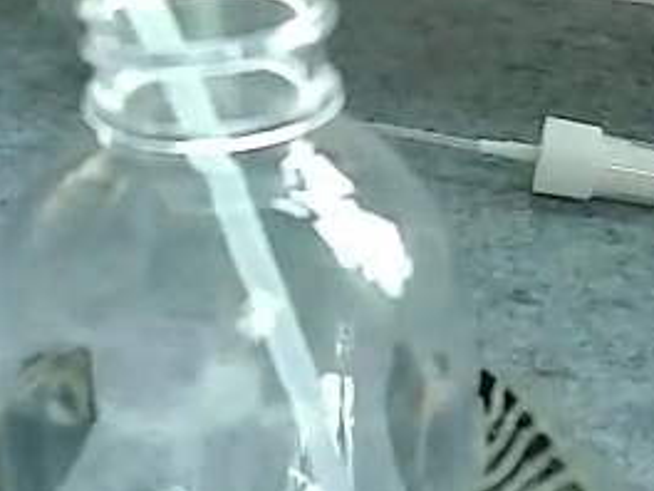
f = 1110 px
[INFO] camera-to-bottle at (204, 296) distance (mm): 119
[INFO] point (412, 60) distance from viewpoint (mm): 407
[INFO] closer: point (164, 110) or point (526, 303): point (164, 110)
[INFO] point (6, 115) distance from viewpoint (mm): 376
[INFO] distance from camera to point (182, 246) (mm): 120
